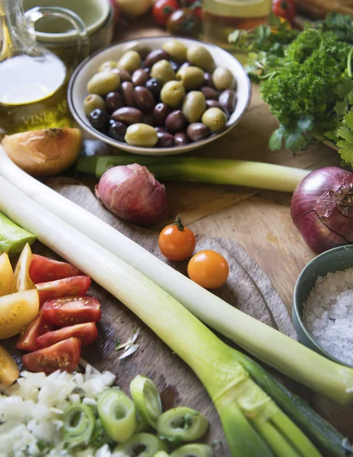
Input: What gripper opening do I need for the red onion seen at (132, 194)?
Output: 0.055 metres.
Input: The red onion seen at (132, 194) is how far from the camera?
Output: 0.532 metres.
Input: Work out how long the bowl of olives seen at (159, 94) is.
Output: 0.149 metres.
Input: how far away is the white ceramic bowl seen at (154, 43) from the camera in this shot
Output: 0.634 metres.
